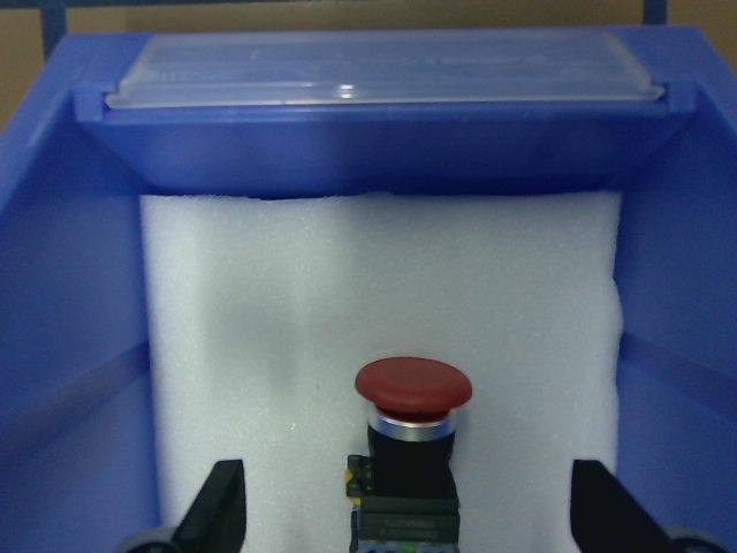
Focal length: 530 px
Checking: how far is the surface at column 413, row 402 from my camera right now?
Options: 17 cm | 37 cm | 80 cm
17 cm
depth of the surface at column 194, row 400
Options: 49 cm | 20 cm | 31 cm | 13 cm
20 cm
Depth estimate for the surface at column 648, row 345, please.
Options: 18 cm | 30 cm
18 cm
